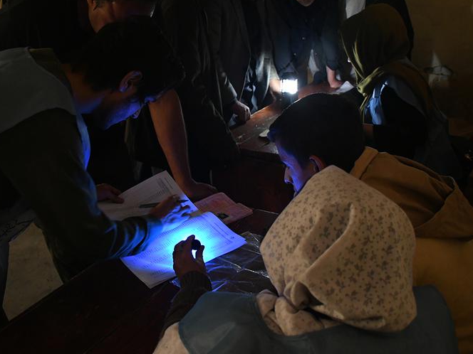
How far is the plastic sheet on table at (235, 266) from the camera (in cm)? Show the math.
Opposite edges: (206, 266), (264, 266)
True span ≈ 15.2 cm
Apparent span = 264 - 206 = 58 px
Focal length ≈ 490 px
Depth = focal length * true span / apparent span = 490 * 15.2 / 58 = 128.4 cm
